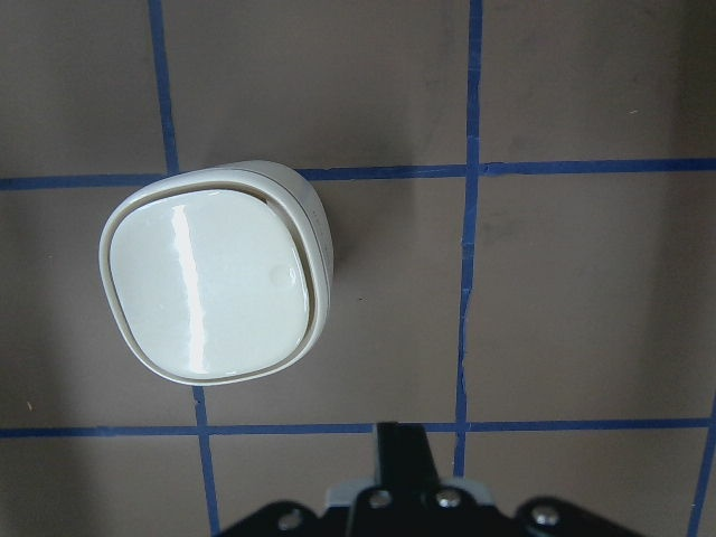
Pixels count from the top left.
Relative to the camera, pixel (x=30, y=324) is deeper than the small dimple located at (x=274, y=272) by 6.3 in.
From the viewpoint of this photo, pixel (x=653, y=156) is 16.3 in away.
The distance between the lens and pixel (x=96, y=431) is 19.3 in.
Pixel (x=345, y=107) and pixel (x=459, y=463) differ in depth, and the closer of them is pixel (x=345, y=107).
